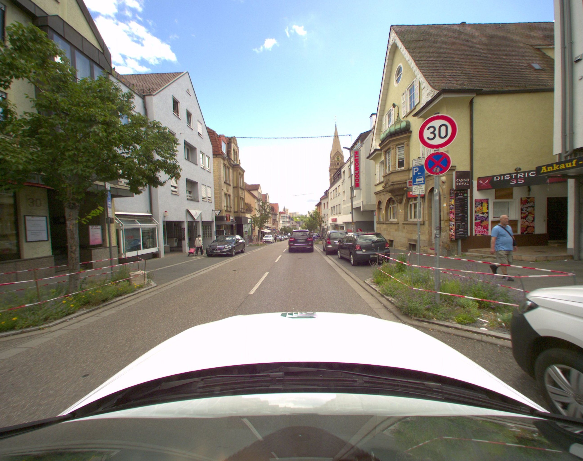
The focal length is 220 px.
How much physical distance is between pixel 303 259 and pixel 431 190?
24.9ft

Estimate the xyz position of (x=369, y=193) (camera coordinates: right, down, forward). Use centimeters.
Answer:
(747, -354, 2203)

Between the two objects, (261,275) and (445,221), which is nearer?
(261,275)

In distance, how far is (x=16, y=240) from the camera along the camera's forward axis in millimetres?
7235

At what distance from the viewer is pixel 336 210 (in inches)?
1460

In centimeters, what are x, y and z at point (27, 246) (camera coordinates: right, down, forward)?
(-896, 58, 728)

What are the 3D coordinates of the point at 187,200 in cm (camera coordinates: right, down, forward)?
(-869, -225, 1758)

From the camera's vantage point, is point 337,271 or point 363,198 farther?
point 363,198

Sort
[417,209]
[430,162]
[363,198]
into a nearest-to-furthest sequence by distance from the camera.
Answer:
[430,162], [417,209], [363,198]

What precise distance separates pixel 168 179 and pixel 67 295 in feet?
14.2

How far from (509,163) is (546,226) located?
3418mm

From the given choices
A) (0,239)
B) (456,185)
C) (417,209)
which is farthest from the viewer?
(417,209)

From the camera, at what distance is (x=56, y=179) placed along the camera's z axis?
5.31 meters

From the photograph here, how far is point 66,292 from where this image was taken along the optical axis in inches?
190

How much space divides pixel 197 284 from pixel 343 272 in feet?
16.9

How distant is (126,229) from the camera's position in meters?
11.4

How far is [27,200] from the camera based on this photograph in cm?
729

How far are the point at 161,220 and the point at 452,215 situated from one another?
649 inches

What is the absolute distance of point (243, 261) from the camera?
12079 mm

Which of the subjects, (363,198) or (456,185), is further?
(363,198)

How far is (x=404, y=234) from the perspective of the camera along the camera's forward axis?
46.8 ft

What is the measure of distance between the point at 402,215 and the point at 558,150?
724 centimetres

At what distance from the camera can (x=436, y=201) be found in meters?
11.6
